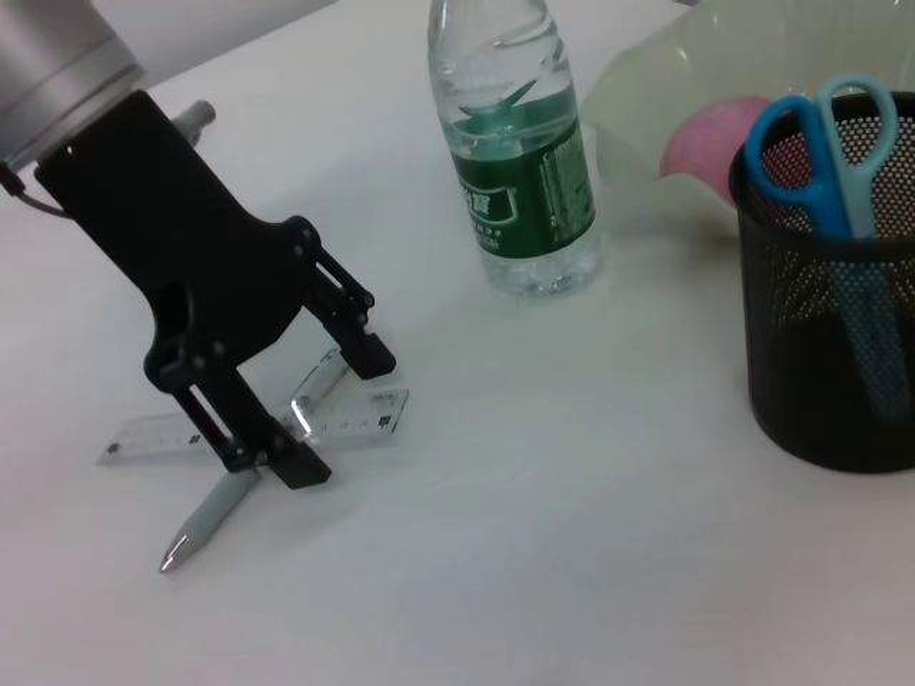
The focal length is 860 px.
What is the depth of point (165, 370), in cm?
30.8
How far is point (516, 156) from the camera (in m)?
0.37
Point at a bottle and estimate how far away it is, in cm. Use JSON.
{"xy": [518, 156], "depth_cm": 36.9}
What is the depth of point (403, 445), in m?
0.38
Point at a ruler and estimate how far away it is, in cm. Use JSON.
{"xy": [359, 418], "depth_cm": 38.9}
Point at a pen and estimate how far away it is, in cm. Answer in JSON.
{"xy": [215, 515], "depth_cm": 36.5}
